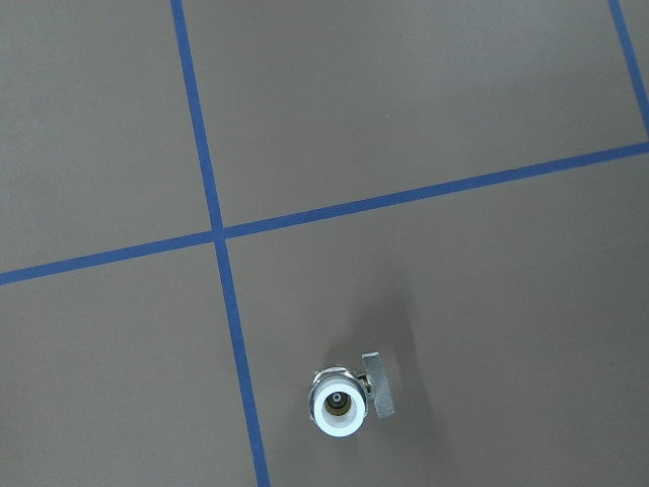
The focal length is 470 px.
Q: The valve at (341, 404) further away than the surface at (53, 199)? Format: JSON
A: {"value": false}
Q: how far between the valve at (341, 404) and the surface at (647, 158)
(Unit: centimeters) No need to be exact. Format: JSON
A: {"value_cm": 35}
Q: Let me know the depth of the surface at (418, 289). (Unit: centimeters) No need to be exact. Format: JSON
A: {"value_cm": 41}
